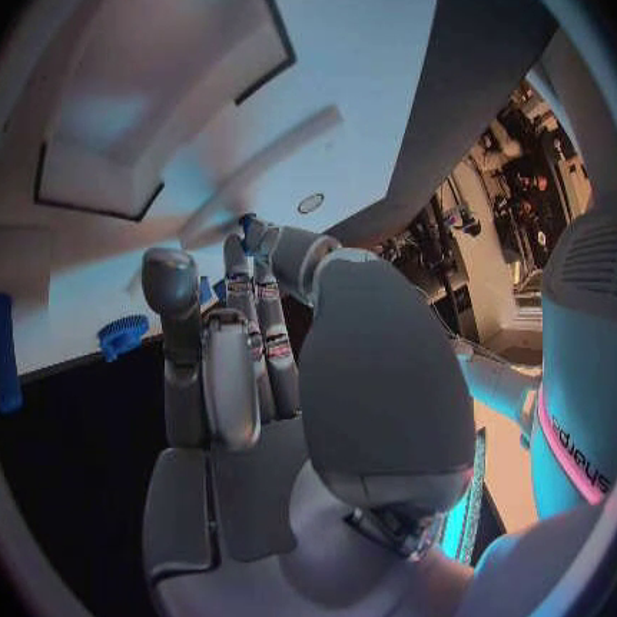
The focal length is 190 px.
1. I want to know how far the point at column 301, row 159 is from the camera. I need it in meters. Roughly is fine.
0.09 meters
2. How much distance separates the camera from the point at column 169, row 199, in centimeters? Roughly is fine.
7 centimeters
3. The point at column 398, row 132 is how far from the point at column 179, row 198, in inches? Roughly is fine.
6 inches
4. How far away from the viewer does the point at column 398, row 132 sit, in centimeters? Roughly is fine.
11 centimeters
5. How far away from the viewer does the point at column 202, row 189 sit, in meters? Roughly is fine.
0.08 meters
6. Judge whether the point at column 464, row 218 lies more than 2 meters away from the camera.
No
